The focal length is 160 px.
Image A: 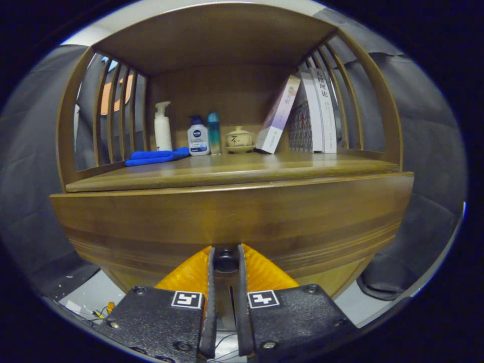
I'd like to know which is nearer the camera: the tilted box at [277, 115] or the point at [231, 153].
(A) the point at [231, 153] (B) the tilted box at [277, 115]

(B) the tilted box at [277, 115]

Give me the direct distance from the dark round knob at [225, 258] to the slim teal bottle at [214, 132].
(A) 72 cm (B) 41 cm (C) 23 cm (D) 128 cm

(B) 41 cm

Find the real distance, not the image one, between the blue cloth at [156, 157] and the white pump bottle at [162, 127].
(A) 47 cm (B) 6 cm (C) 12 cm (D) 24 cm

(C) 12 cm

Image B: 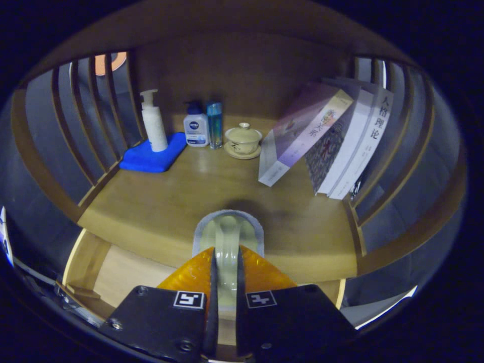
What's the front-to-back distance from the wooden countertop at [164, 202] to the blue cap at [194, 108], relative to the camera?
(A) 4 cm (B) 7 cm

(B) 7 cm

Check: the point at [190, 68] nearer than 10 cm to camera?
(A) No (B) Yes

(A) No

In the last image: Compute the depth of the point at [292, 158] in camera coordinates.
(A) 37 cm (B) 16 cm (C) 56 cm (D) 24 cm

(D) 24 cm

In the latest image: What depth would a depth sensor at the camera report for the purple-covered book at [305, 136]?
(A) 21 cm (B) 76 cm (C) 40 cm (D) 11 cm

(A) 21 cm

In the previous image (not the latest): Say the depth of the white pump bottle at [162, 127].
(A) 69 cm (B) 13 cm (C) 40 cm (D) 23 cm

(C) 40 cm

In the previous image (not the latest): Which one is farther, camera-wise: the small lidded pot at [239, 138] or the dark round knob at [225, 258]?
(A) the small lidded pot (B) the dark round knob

(A) the small lidded pot

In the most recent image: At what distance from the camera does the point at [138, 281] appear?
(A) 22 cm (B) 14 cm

(A) 22 cm

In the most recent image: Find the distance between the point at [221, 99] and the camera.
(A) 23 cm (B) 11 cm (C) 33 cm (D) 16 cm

(C) 33 cm

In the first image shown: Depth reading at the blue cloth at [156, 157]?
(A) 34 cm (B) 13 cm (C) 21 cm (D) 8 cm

(A) 34 cm

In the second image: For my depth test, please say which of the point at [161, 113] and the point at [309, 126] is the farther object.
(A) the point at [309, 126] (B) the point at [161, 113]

(B) the point at [161, 113]

